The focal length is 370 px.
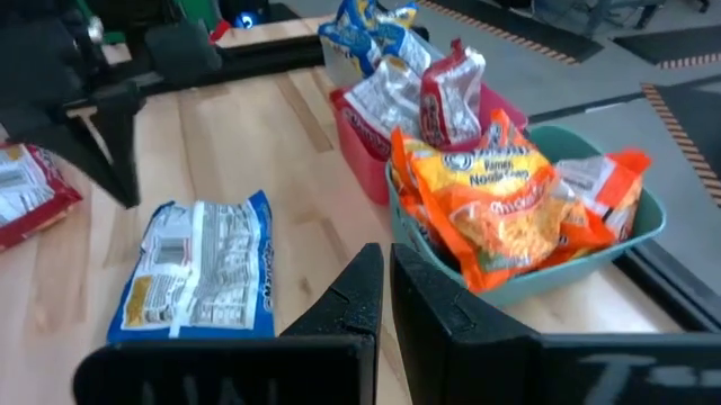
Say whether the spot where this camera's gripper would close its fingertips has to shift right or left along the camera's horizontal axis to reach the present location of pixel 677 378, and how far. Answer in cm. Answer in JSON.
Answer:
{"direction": "right", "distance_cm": 2.2}

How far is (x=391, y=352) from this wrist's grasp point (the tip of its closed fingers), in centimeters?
20.3

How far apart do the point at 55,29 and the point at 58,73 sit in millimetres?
22

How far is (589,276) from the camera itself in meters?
0.34

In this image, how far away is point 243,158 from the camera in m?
0.43

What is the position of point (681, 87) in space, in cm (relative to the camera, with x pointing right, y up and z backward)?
(204.6, 73.3, -232.3)

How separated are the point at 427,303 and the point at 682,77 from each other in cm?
328.1

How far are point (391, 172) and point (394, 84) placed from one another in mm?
136

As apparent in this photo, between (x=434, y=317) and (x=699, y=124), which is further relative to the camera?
(x=699, y=124)

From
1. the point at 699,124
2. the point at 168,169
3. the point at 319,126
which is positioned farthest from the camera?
the point at 699,124

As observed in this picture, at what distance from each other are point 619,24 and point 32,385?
13.153 feet

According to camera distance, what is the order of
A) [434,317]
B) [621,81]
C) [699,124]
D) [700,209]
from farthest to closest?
1. [621,81]
2. [699,124]
3. [700,209]
4. [434,317]

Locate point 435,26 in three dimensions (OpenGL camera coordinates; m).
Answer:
(0.595, 1.365, -2.850)

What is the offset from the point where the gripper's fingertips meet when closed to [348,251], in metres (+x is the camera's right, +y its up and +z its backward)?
(-0.020, -0.027, -0.239)

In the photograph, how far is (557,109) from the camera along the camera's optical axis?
2087 mm

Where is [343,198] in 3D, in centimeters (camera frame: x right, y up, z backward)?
(-1.6, 0.4, -39.4)

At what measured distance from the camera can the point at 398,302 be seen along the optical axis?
9.2 cm

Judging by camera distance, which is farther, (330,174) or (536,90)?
(536,90)

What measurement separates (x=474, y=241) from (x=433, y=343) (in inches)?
7.66

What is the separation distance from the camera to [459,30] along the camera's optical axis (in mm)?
2817

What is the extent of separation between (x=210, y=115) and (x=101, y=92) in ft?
0.87

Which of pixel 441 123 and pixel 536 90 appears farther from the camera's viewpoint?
pixel 536 90

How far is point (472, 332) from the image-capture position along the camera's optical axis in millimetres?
60

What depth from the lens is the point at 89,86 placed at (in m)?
0.23

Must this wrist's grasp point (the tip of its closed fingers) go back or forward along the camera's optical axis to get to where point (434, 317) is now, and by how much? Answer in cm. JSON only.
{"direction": "back", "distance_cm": 4.2}

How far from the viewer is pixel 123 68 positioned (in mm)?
242

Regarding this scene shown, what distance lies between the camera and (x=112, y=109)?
23.4cm
